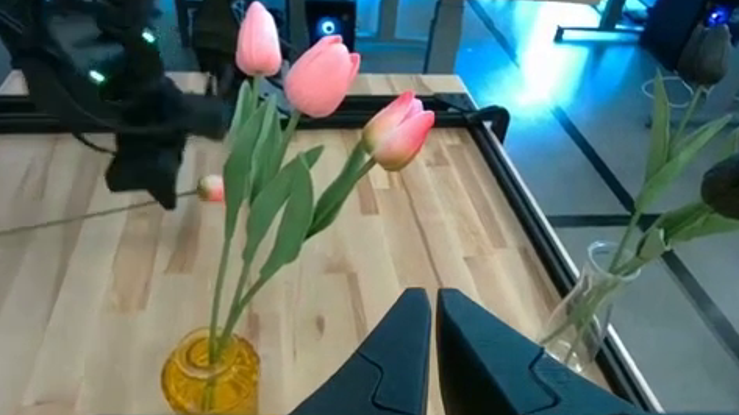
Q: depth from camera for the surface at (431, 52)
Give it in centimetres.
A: 183.4 cm
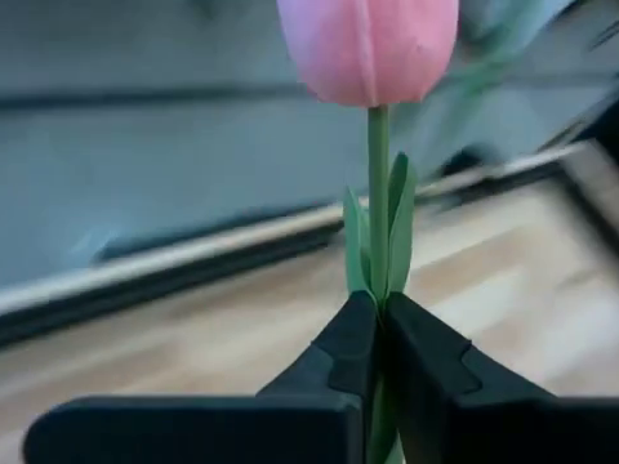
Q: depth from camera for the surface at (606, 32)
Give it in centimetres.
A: 383.1 cm
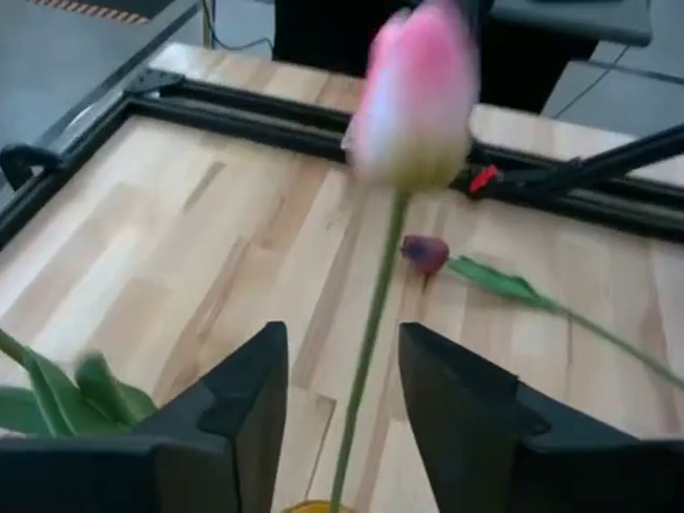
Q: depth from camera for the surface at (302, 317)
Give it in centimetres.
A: 41.5 cm
